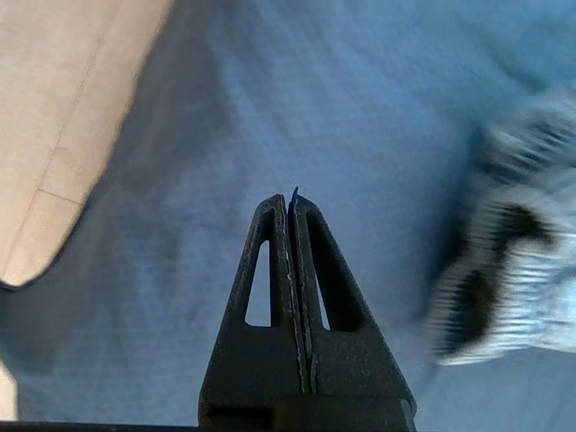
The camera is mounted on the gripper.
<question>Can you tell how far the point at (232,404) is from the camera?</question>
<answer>~0.067 meters</answer>
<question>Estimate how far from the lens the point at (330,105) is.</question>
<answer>~0.236 meters</answer>
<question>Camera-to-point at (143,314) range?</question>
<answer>~0.213 meters</answer>
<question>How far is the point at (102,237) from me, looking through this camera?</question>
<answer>~0.233 meters</answer>
